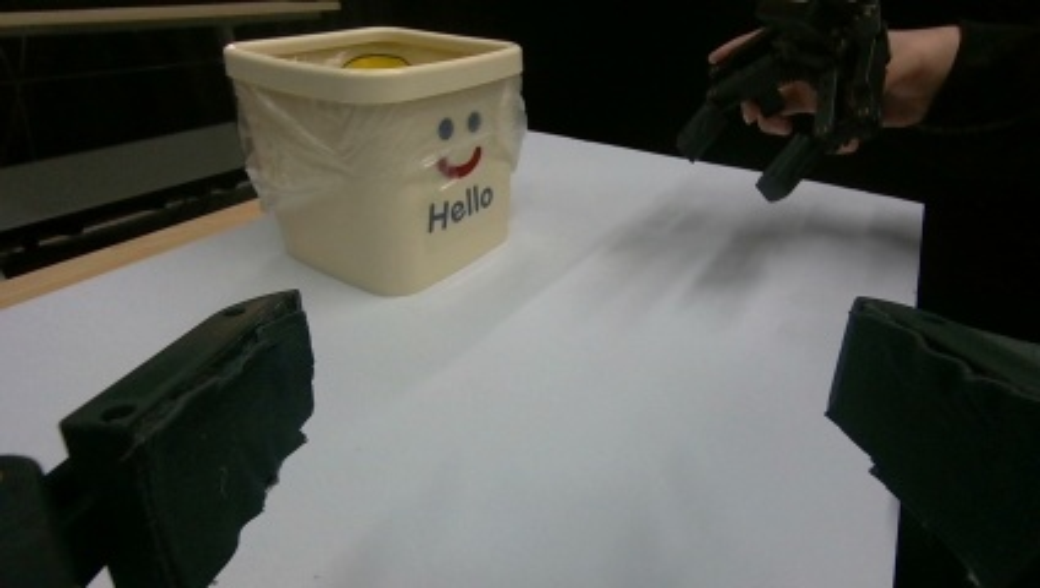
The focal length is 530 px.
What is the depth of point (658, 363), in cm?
30.7
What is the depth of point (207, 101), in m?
1.780
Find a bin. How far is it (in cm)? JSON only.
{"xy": [383, 118], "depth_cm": 30.4}
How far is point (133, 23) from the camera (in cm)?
110.8
